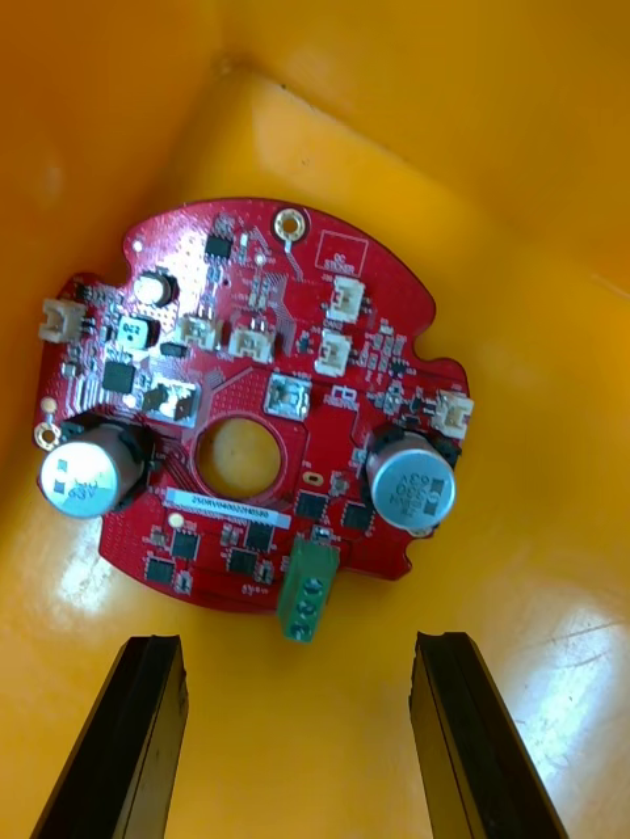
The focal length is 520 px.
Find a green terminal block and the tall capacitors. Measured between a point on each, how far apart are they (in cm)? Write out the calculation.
Green terminal block: at (305, 598), depth ≈ 10.3 cm
Tall capacitors: at (415, 485), depth ≈ 9.4 cm
Gap in the image plane ≈ 3.1 cm
Depth gap = 10.3 − 9.4 = 0.9 cm
Total distance = √(gap in the image plane² + depth gap²) = √(3.1² + 0.9²) = 3.2 cm
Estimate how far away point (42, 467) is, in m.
0.10
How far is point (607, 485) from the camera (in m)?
0.12
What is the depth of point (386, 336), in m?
0.10
